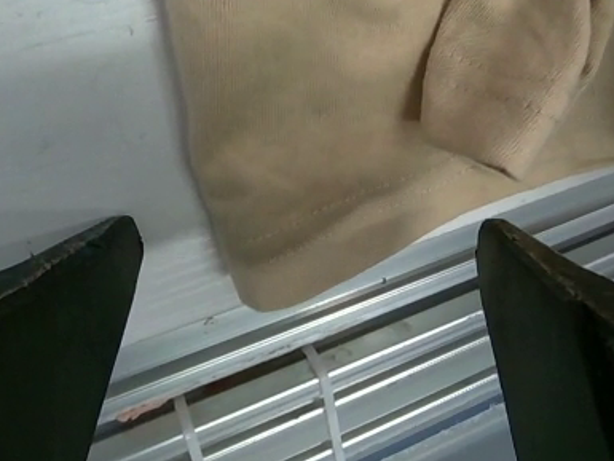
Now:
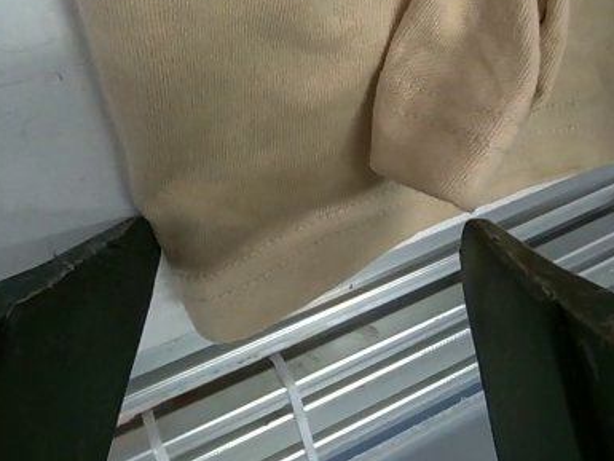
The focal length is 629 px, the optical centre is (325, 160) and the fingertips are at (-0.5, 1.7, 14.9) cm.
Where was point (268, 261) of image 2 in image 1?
[316, 230]
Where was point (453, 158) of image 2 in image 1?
[506, 125]
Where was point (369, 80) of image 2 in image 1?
[419, 55]
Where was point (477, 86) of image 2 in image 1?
[528, 58]
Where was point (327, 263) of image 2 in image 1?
[371, 239]
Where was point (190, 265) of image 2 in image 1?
[240, 230]
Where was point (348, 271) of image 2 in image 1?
[390, 250]
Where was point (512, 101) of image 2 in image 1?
[564, 70]
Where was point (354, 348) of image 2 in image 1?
[387, 343]
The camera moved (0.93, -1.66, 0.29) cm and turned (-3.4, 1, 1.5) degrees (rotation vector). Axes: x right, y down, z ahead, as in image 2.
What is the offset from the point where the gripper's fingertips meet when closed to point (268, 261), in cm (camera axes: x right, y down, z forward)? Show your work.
Match in image 1: (316, 230)
Lens distortion: small
Without the rotation = (316, 230) rotated by (3.4, -1, -1.5) degrees = (306, 193)
Shift in y = 193 - 261 = -68 px
Pixels from centre = 193 - 160 = 33 px
Depth = (focal length * move down - pixels from centre * move ahead) / shift = (629 * (-1.66) - 33 * 0.29) / (-68) = (-1044.14 - 9.57) / (-68) = -1053.71 / (-68) = 15.5 cm
Right of the camera = (x - centre x) * depth / focal length = (268 - 325) * 15.5 / 629 = -1.4 cm
Down from the camera = (y - centre y) * depth / focal length = (261 - 160) * 15.5 / 629 = 2.5 cm
Offset = (right, down, depth) - fingertips = (-1.4, 2.5, 15.5) - (-0.5, 1.7, 14.9) = (-0.9, 0.8, 0.6) cm
Is that point where the fingertips would close? yes
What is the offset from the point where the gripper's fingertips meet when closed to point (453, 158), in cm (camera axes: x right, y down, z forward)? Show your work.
Match in image 1: (506, 125)
Lens distortion: small
Without the rotation = (506, 125) rotated by (3.4, -1, -1.5) degrees = (494, 83)
Shift in y = 83 - 158 = -75 px
Pixels from centre = 83 - 160 = -77 px
Depth = (focal length * move down - pixels from centre * move ahead) / shift = (629 * (-1.66) - (-77) * 0.29) / (-75) = (-1044.14 - (-22.33)) / (-75) = -1021.81 / (-75) = 13.6 cm
Right of the camera = (x - centre x) * depth / focal length = (453 - 325) * 13.6 / 629 = 2.8 cm
Down from the camera = (y - centre y) * depth / focal length = (158 - 160) * 13.6 / 629 = 0.0 cm
Offset = (right, down, depth) - fingertips = (2.8, 0.0, 13.6) - (-0.5, 1.7, 14.9) = (3.3, -1.7, -1.3) cm
Is that point where the fingertips would close? no
